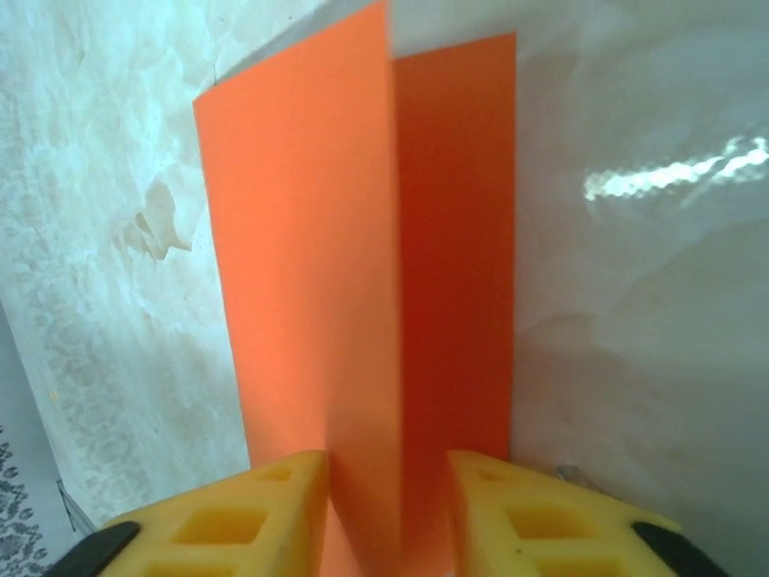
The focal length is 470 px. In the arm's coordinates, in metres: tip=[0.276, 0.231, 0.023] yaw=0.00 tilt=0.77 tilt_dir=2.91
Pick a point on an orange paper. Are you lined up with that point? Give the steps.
Orange paper: pixel (364, 239)
Where the gripper would land if lowered straight down: (388, 472)
Gap right in the image ≈ -0.001 m
Gap up in the image ≈ 0.047 m
Image right, in the arm's axes = (cos(yaw), sin(yaw)) = (cos(0.00), sin(0.00)) = (1.000, 0.000)
Image up, in the arm's axes = (-sin(yaw), cos(yaw)) = (0.000, 1.000)
Move = gap right × image right + gap up × image up = -0.001 × (1.000, 0.000) + 0.047 × (0.000, 1.000) = (-0.001, 0.047) m
Target = tip + move = (0.276, 0.231) + (-0.001, 0.047) = (0.275, 0.278) m
Distance to move = √((-0.001)² + 0.047²) = 0.047 m
Lined up (within 0.02 m)? 0.047 ≥ 0.02, so no
